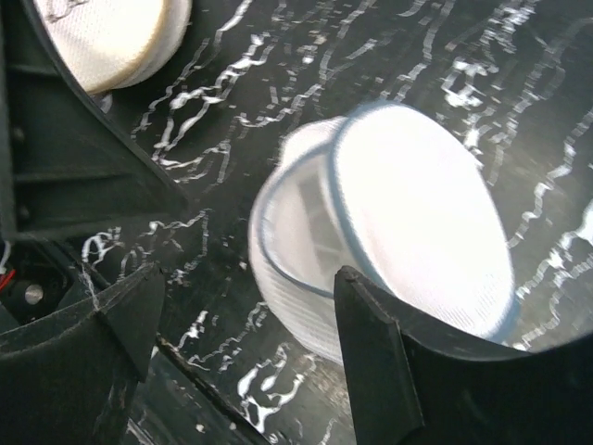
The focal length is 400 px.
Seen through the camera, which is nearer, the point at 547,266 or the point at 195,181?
the point at 547,266

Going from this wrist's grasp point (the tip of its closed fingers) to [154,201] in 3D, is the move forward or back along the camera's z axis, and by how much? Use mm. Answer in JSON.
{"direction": "forward", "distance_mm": 33}

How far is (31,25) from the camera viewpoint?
129 mm

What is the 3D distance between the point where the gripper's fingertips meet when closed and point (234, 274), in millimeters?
206

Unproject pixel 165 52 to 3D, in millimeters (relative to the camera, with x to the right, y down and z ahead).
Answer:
(-127, -165, 381)

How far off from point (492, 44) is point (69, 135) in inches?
13.09

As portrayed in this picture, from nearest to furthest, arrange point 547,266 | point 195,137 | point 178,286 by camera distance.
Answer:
1. point 547,266
2. point 178,286
3. point 195,137

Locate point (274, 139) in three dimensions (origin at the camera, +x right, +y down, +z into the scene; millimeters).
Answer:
(-20, -75, 365)

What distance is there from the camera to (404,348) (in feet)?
0.256

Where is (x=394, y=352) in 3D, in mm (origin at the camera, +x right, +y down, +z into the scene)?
(20, 26, 82)

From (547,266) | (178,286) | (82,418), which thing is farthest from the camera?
(178,286)

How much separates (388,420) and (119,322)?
68 mm

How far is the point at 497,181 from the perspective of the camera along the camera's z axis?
0.321 metres

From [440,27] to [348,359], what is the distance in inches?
12.92

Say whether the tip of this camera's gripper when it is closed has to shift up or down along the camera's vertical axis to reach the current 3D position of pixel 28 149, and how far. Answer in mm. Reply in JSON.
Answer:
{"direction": "up", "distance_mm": 47}

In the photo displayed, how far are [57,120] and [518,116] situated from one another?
32.2 centimetres

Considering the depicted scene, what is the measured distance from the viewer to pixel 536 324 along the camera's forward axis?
0.297 metres

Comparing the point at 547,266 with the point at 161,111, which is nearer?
the point at 547,266

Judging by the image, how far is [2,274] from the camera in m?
0.385

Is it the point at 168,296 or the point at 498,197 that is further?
the point at 168,296

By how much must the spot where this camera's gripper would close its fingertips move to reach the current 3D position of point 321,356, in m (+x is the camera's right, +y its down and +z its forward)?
(0.038, 0.087, 0.170)

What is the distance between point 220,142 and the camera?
14.79 inches

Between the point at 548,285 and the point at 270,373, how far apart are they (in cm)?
21.9

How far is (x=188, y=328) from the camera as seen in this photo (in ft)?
1.142

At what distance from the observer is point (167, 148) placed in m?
0.386

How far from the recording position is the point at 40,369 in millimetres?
64

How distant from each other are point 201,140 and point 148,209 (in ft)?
0.702
